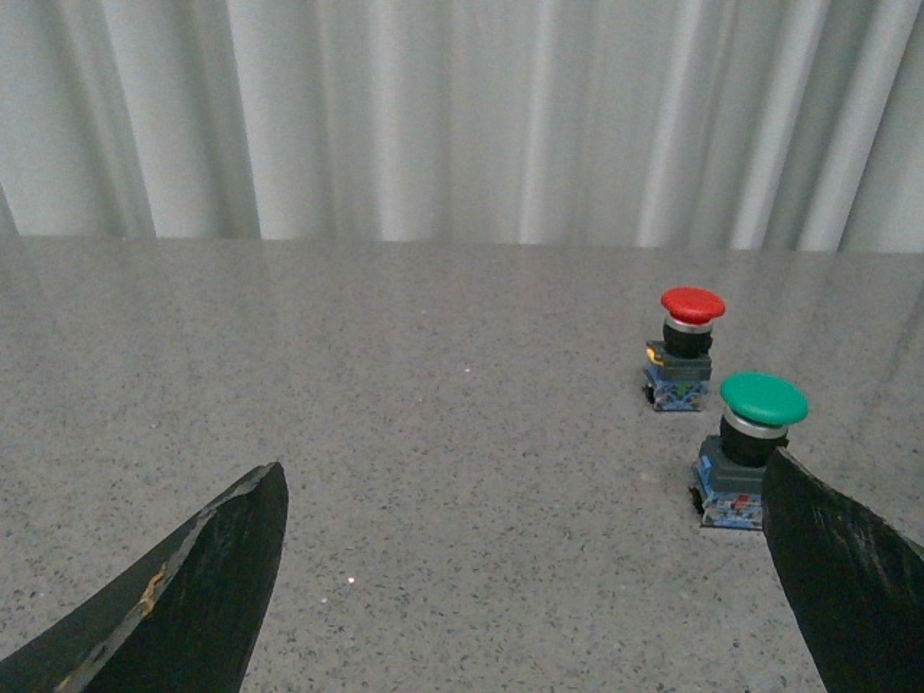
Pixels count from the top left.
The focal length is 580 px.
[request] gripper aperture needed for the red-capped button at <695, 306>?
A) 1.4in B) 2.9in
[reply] A
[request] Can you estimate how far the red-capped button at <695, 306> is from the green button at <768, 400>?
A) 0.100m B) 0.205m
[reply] A
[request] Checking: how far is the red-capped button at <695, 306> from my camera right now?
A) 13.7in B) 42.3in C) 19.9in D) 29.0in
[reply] A
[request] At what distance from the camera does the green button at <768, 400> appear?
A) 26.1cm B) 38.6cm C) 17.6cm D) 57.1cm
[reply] A
